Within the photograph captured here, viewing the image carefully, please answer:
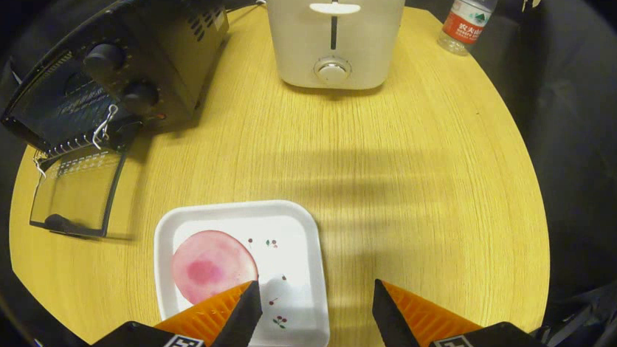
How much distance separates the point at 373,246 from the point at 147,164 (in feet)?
0.841

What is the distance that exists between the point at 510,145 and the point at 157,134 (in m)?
0.435

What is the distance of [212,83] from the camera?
28.3cm

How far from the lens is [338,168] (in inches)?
8.09

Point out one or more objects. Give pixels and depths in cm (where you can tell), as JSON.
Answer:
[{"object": "white pop-up toaster", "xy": [335, 22], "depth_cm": 17.1}, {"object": "water bottle", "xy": [470, 14]}, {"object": "white square plate", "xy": [294, 244], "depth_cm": 17.4}, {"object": "black toaster oven", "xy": [139, 59]}]

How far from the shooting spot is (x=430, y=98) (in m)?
0.248

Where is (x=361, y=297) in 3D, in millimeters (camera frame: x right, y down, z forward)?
(38, 105, 150)

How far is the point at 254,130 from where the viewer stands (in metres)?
0.235

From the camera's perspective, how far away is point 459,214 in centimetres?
17.5

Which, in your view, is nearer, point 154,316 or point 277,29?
point 154,316

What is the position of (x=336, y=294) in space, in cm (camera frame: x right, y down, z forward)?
(1.9, 10.1, 15.3)

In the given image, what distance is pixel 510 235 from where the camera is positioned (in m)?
0.158

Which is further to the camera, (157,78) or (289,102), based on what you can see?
(289,102)

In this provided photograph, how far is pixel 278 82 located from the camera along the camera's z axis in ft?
0.886

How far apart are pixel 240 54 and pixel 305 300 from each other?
0.369m

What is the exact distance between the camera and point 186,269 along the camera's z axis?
161 mm

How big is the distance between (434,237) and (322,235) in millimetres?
92
